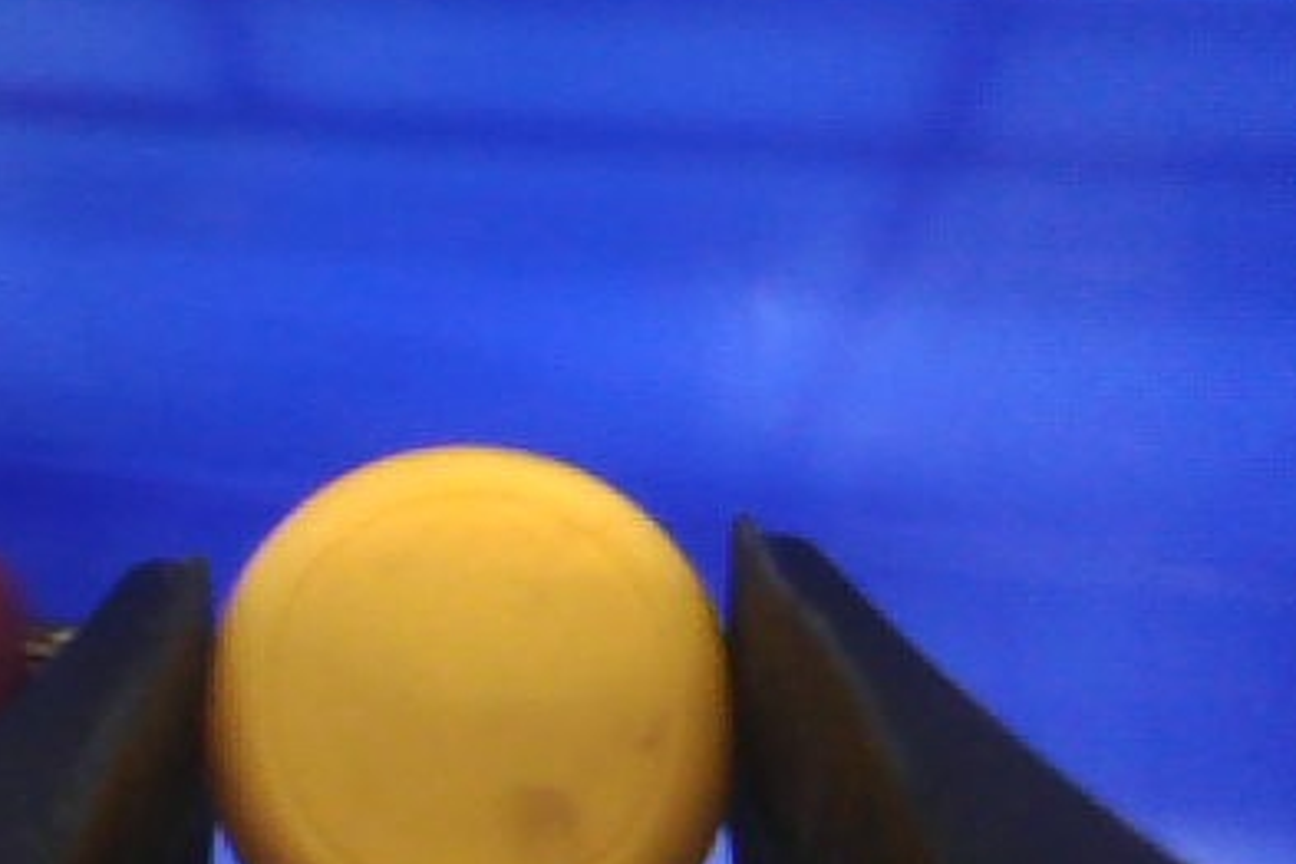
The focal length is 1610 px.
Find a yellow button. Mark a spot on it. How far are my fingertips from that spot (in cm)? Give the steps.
Where the fingertips would meet: pixel (470, 671), depth: about 11.7 cm
Yellow button: pixel (466, 710), depth: about 10.5 cm
Forward = object depth - fingertip depth = 10.5 - 11.7 = -1.2 cm
Right of the fingertips: about 0.0 cm
Down from the fingertips: about -0.1 cm
Distance = sqrt(forward^2 + right^2 + down^2) = sqrt((-1.2)^2 + 0.0^2 + (-0.1)^2) = 1.2 cm
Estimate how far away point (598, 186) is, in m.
0.164
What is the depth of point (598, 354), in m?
0.197
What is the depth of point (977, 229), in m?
0.165
